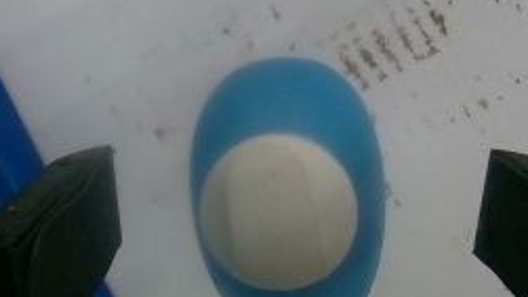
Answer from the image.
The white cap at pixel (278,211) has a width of 3.1 cm.
